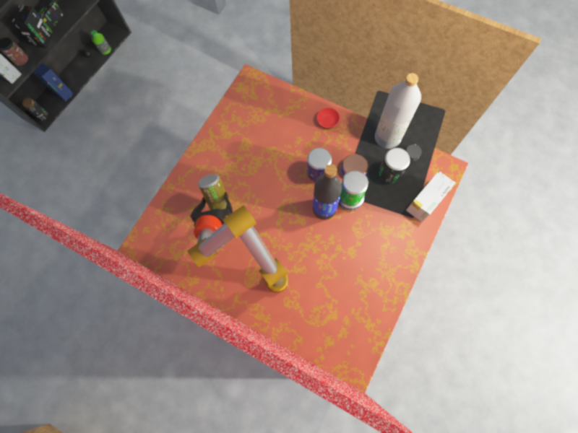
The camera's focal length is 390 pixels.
what is distance between pixel (x=351, y=185) and the bottle at pixel (x=326, y=193)
Give it in cm. Round it. 11
what depth is the cylinder at pixel (x=413, y=152) at
Give it in cm. Round it. 128
depth from camera for the box at pixel (x=430, y=196)
Give it in cm. Round it. 117
What's the z-distance of the bottle at pixel (x=326, y=193) from the camera (cm)? Round it. 105
Camera distance of pixel (x=209, y=192) (cm)? Round it. 113
